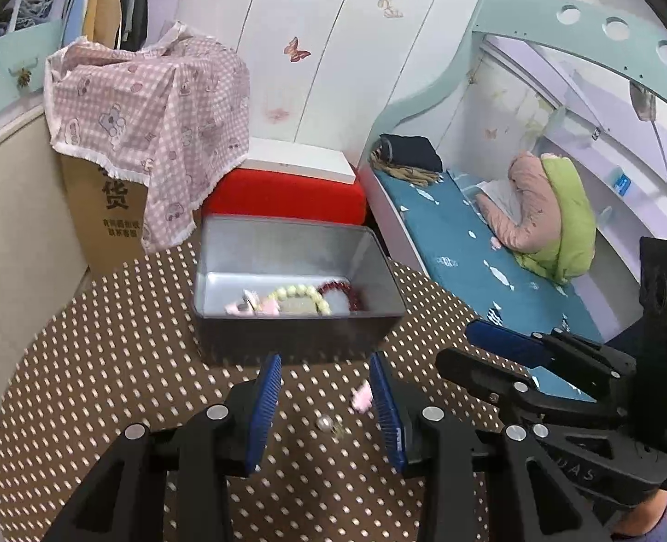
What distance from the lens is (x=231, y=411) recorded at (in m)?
0.075

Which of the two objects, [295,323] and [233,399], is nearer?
[233,399]

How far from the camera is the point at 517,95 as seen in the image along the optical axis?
1232 millimetres

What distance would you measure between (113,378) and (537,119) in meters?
2.238

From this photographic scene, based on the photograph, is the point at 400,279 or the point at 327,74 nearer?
the point at 400,279

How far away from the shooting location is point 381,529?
0.134 metres

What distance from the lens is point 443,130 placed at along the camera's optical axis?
142.7cm

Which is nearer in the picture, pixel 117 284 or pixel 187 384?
pixel 187 384

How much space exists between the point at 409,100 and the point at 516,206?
774mm

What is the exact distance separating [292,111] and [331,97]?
208 millimetres

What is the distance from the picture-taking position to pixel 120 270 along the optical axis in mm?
220

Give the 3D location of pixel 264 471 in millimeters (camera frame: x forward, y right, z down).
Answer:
(149, -45, 131)

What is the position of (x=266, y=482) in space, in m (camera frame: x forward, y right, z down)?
(0.145, -0.044, 0.138)

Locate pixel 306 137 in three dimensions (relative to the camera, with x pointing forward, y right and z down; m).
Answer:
(1.400, -0.140, -0.711)

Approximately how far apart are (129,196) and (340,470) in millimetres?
904

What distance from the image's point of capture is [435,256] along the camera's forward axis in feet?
3.077

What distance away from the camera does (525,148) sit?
4.954 feet

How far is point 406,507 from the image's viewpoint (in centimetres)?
15.0

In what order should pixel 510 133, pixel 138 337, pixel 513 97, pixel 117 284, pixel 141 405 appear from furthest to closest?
pixel 510 133
pixel 513 97
pixel 117 284
pixel 138 337
pixel 141 405

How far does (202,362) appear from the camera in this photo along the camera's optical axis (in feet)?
0.626

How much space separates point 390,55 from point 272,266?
55.64 inches

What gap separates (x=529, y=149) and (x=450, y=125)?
2.288 ft

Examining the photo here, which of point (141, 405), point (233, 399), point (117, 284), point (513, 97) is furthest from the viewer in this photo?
point (513, 97)
